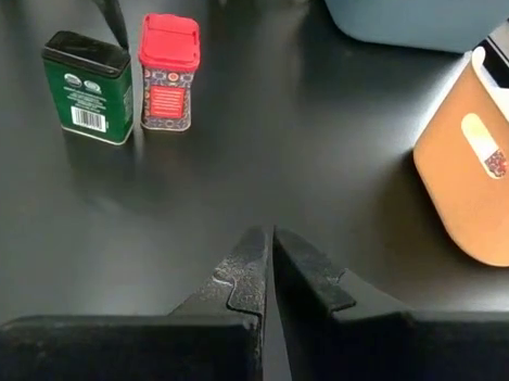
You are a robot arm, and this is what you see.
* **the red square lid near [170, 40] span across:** 0.045 m
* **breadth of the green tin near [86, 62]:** 0.063 m
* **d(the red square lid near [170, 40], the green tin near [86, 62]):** 0.069 m
